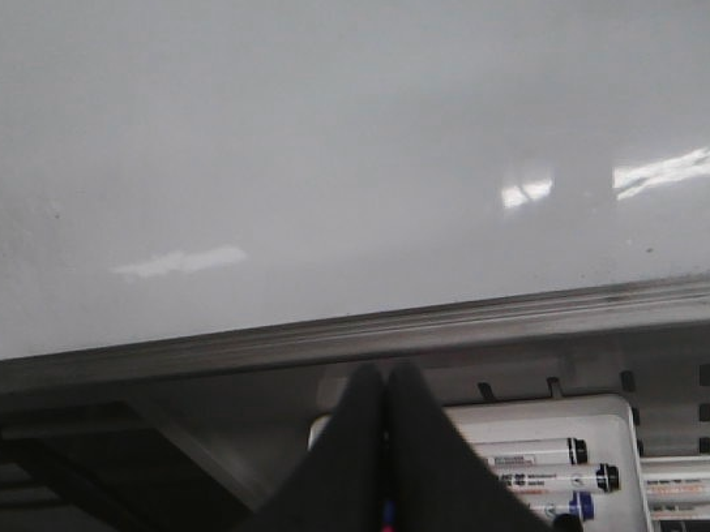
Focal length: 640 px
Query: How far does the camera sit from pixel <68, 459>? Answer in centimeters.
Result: 53.8
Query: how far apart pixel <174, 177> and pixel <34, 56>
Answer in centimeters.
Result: 9.5
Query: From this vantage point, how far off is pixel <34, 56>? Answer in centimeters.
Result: 31.8
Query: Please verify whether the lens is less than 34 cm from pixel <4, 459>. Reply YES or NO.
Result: NO
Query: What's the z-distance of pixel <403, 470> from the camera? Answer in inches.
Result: 3.2
